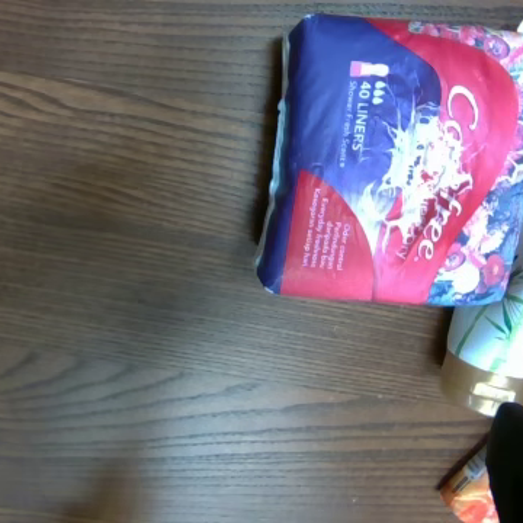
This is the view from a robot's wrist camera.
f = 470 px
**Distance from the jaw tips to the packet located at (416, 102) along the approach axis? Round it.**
15 cm more.

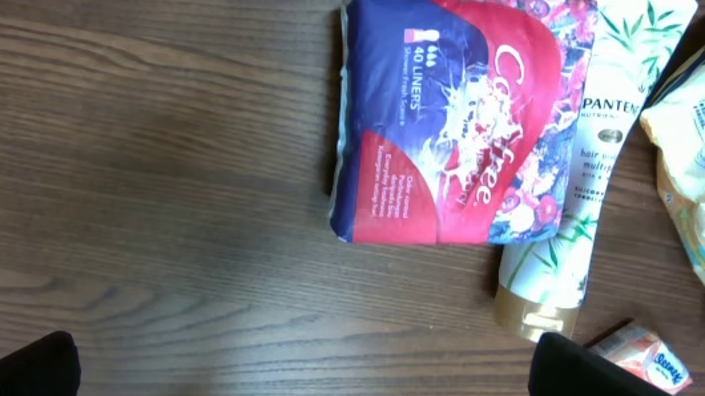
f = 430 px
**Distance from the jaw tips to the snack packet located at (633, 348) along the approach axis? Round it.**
16 cm more.

